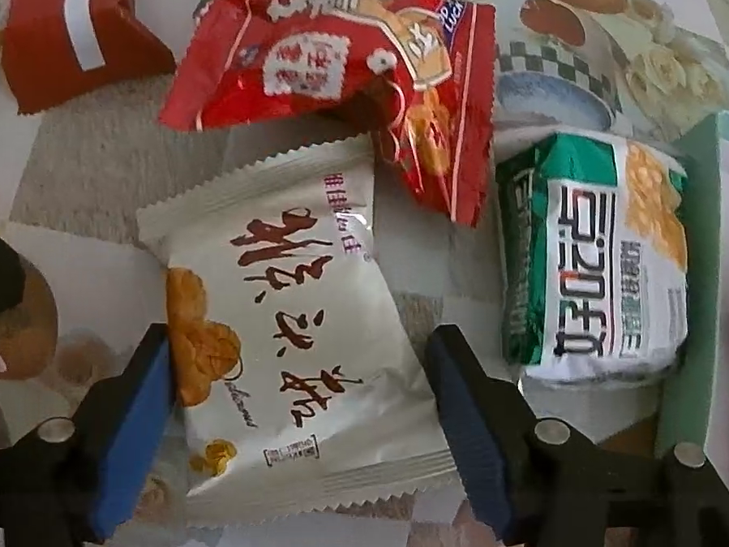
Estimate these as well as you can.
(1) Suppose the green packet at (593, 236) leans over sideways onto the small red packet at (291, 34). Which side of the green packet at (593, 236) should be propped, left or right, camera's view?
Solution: left
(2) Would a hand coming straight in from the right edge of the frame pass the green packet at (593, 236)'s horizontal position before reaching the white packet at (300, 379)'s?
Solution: yes
